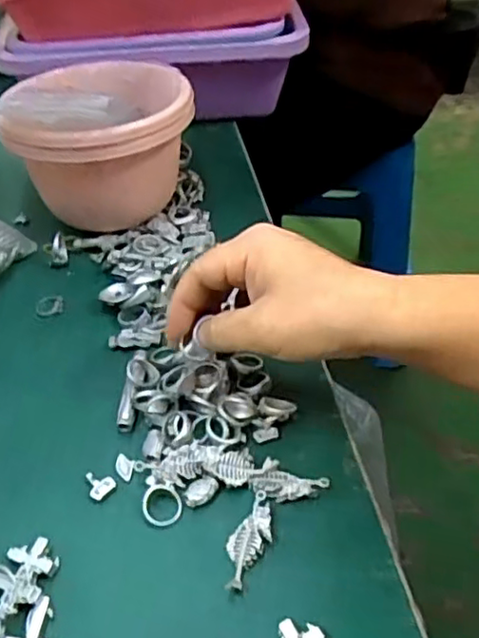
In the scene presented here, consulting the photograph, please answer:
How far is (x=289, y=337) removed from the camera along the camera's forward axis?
1.051 feet

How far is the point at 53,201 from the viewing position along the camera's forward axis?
1.721 ft

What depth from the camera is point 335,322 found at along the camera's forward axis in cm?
31.4

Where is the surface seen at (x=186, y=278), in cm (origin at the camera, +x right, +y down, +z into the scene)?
(-2.8, -2.2, 34.6)

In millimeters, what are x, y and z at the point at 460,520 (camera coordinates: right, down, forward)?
(387, 353, 1152)

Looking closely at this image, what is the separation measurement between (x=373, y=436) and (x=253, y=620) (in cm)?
54.3

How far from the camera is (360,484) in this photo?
0.361m

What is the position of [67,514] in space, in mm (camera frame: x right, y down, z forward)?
(-93, 106, 347)

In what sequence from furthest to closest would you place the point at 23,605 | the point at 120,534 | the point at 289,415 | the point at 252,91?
the point at 252,91
the point at 289,415
the point at 120,534
the point at 23,605

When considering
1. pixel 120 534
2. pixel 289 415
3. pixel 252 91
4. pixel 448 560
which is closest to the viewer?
pixel 120 534

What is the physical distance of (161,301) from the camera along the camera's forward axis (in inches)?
18.43

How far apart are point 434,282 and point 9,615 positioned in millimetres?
261

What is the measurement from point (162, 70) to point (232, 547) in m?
0.388

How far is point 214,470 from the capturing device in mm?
353

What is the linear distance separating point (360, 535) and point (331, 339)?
106 mm

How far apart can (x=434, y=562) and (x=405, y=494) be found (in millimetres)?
157

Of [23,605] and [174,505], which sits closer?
[23,605]

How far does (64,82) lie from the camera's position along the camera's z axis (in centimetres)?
55.9

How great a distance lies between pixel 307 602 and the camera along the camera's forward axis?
310mm

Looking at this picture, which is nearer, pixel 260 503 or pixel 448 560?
pixel 260 503

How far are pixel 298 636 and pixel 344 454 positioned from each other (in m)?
0.114

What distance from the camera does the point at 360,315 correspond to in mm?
312

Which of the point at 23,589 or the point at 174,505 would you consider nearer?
the point at 23,589
